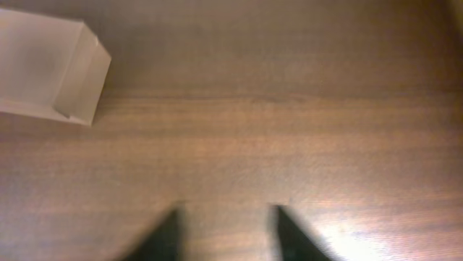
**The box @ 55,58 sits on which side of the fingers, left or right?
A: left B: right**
A

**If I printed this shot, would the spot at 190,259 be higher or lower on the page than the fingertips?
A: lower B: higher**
A

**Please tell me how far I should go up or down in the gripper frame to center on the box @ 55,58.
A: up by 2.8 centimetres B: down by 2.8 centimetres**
A

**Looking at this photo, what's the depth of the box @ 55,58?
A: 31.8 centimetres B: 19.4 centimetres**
A

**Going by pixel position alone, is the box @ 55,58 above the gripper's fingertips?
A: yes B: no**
A

